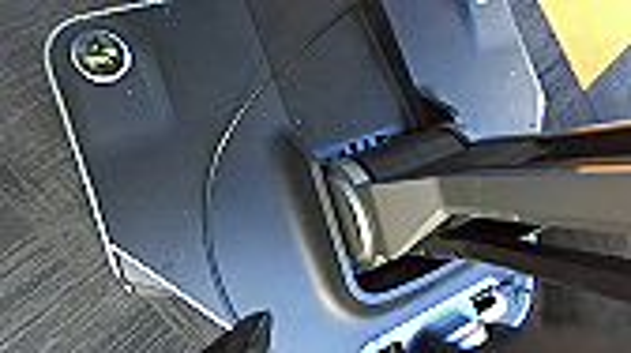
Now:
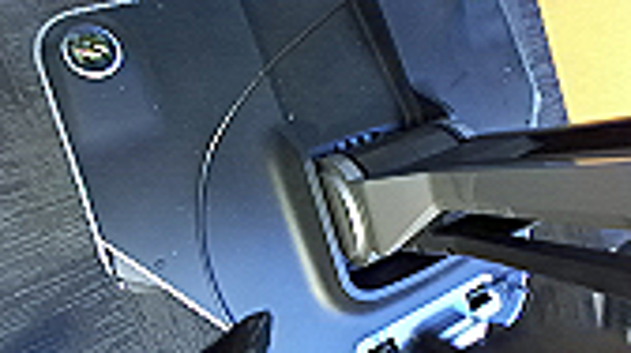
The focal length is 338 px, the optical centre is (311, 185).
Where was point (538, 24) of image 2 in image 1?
out of view
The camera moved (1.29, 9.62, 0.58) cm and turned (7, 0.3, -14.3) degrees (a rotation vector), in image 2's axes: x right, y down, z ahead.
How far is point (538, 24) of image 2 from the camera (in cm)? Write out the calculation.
Match in image 1: out of view, so can't triangulate
Depth: about 96.0 cm
